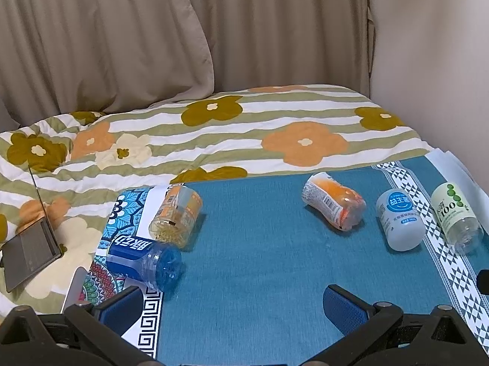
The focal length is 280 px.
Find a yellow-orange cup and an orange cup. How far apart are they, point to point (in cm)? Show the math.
Yellow-orange cup: at (176, 215), depth ~ 38.5 cm
Orange cup: at (334, 206), depth ~ 37.1 cm
Difference in the image plane ~ 21.9 cm
Depth difference = 38.5 - 37.1 = 1.4 cm
Straight-line distance = sqrt(difference in the image plane**2 + depth difference**2) = sqrt(21.9**2 + 1.4**2) = 21.9 cm
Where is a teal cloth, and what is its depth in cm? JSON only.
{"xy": [257, 249], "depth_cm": 39.6}
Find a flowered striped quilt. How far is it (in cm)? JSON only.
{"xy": [201, 133], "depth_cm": 103.3}
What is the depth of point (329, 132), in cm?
94.1
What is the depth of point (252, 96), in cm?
116.9
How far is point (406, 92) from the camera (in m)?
1.032
